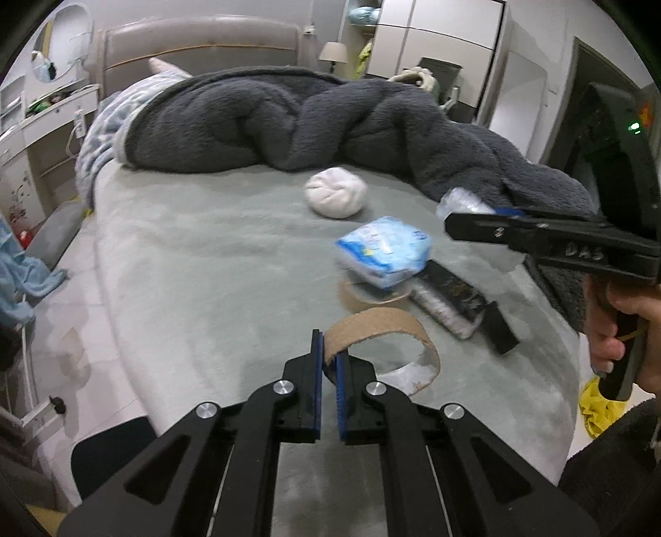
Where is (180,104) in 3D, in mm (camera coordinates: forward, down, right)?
(274, -258, -225)

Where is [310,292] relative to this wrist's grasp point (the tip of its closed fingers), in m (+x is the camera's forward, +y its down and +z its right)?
(0.071, -0.020, -0.014)

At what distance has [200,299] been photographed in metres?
0.183

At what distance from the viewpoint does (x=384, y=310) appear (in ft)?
0.371

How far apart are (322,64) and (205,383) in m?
2.585

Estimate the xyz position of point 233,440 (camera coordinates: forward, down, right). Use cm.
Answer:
(6.2, 5.2, -3.0)

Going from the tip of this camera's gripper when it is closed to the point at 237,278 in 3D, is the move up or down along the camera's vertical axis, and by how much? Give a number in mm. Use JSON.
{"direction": "up", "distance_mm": 31}

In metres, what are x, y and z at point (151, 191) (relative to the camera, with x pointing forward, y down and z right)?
(0.287, -0.117, -0.255)

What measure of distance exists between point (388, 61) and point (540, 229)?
2525 mm

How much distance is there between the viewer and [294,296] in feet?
0.643

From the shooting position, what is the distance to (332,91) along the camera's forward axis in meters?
0.336

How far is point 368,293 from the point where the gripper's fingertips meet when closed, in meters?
0.068

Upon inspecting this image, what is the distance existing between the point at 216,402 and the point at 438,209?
194mm

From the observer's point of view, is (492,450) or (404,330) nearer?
(492,450)

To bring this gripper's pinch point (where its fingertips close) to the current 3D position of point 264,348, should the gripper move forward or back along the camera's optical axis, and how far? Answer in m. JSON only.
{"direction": "forward", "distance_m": 0.031}

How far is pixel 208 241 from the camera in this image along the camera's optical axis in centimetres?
22.9

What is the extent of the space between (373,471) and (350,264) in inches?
5.87

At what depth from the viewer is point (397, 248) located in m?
0.210

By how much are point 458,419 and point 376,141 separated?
39.4 cm

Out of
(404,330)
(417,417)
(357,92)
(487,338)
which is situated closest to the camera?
(417,417)

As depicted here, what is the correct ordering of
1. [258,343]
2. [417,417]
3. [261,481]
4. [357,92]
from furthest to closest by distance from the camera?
[357,92]
[258,343]
[417,417]
[261,481]

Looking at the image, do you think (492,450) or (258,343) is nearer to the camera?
(492,450)

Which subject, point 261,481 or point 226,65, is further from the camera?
point 226,65

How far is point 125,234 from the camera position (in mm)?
229

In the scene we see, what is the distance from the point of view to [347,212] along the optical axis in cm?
27.2

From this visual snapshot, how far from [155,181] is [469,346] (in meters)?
0.455

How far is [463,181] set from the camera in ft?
1.095
